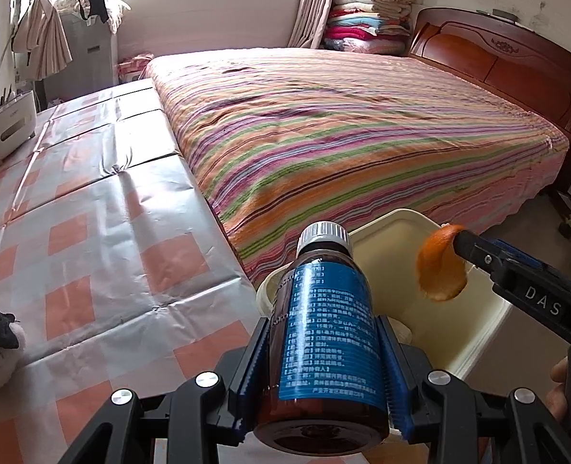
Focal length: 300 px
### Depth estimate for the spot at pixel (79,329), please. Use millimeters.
191 millimeters

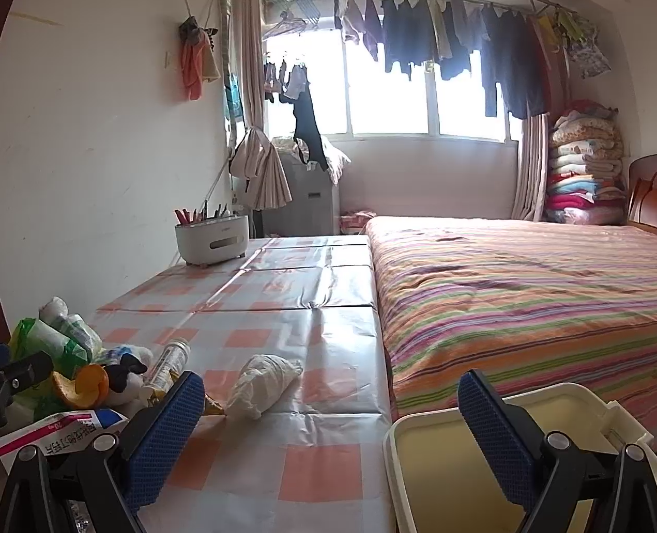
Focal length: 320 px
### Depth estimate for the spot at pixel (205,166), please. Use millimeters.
1462 millimeters

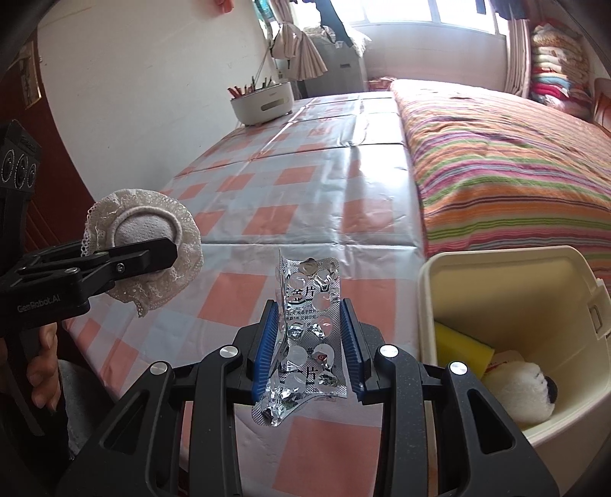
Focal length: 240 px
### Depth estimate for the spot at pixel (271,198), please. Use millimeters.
317 millimeters

